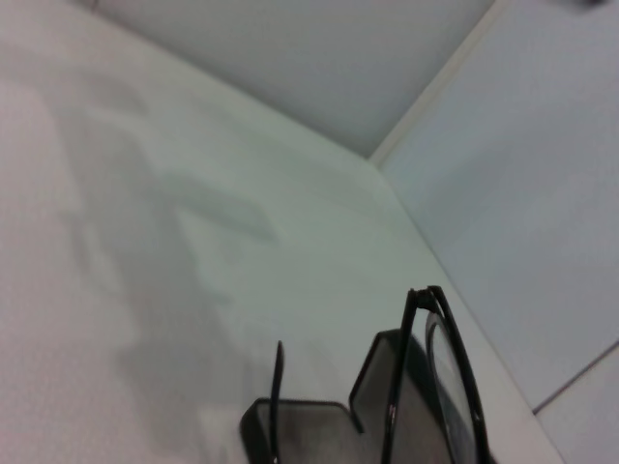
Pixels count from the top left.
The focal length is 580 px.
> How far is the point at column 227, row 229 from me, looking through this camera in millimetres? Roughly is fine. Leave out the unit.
382
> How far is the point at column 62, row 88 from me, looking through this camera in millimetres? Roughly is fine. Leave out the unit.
401
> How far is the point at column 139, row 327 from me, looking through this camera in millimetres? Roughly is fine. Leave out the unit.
273
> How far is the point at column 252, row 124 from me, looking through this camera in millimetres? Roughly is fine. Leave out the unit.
565
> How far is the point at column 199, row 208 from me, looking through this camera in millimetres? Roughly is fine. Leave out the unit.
381
